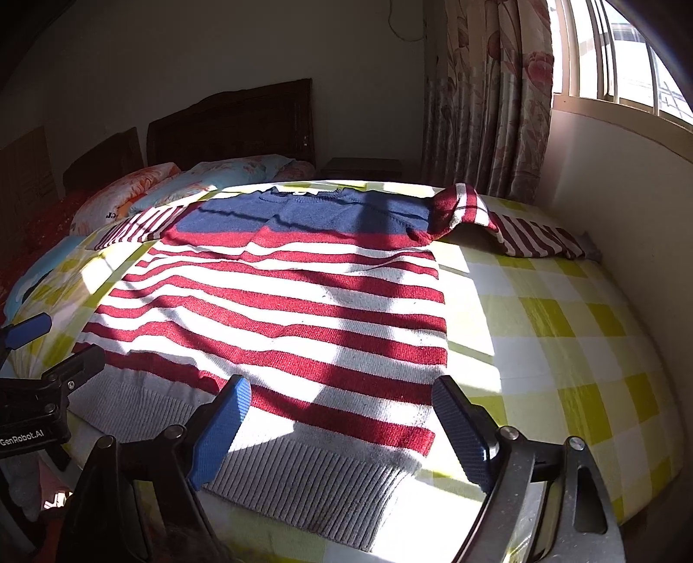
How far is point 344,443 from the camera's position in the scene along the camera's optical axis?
132mm

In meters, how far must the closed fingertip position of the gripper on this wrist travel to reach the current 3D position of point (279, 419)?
0.052

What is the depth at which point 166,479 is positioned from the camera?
47mm

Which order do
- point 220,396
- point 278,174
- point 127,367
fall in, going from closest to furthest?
1. point 220,396
2. point 127,367
3. point 278,174

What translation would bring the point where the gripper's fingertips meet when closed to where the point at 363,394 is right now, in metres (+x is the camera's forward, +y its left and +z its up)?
(0.025, -0.012, -0.020)

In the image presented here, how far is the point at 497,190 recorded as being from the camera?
48.0cm

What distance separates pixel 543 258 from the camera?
0.286m

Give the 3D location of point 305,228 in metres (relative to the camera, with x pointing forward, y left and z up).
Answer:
(0.313, 0.043, 0.088)

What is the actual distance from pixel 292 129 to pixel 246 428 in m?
1.774

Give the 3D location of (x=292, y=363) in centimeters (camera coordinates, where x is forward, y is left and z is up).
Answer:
(17.0, 3.2, -4.1)

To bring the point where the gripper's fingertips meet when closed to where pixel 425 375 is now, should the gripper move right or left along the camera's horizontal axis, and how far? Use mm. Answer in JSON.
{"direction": "right", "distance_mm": 52}

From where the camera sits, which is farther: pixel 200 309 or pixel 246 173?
pixel 246 173

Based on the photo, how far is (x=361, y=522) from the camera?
0.098 metres

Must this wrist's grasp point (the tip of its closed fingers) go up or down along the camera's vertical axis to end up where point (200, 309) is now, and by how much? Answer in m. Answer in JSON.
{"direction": "up", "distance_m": 0.030}

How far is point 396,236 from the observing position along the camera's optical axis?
0.291m

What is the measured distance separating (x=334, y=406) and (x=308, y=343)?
0.049 m

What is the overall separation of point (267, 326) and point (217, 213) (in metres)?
0.294

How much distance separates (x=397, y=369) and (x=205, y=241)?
0.966 feet

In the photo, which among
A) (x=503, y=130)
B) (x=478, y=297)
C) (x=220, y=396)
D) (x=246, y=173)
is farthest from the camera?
(x=246, y=173)

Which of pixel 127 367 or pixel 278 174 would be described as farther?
pixel 278 174

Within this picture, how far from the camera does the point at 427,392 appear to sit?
151 mm

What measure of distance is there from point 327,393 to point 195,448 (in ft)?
0.330

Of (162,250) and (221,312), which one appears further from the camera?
(162,250)

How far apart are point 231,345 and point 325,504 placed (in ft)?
0.423

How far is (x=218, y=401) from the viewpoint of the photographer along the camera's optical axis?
87 millimetres

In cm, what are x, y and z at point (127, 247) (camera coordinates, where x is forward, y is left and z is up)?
(35.1, 37.4, 9.3)

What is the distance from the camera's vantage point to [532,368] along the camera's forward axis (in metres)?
0.170
